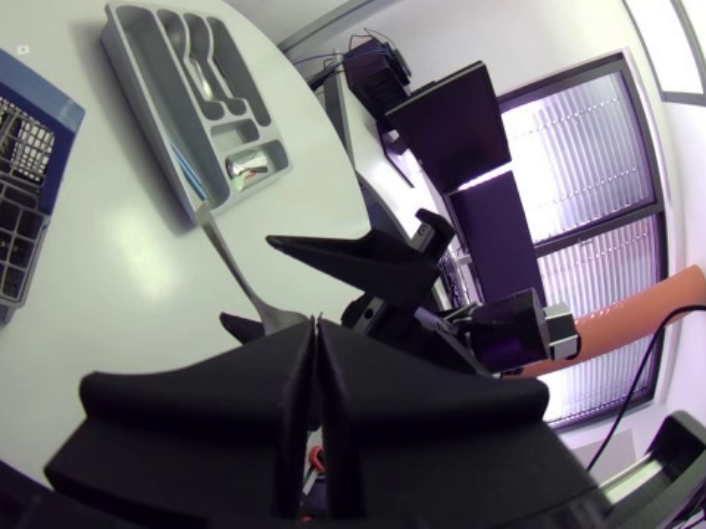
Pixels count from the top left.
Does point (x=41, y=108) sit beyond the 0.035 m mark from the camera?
yes
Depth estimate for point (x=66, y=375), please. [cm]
The depth is 20.8 cm.
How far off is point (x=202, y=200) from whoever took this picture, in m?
Its depth is about 0.423 m.
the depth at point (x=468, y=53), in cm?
Its depth is about 171.8 cm.
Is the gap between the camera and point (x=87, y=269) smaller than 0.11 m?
no
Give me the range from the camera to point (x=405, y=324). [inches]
Looks like 7.5 in.
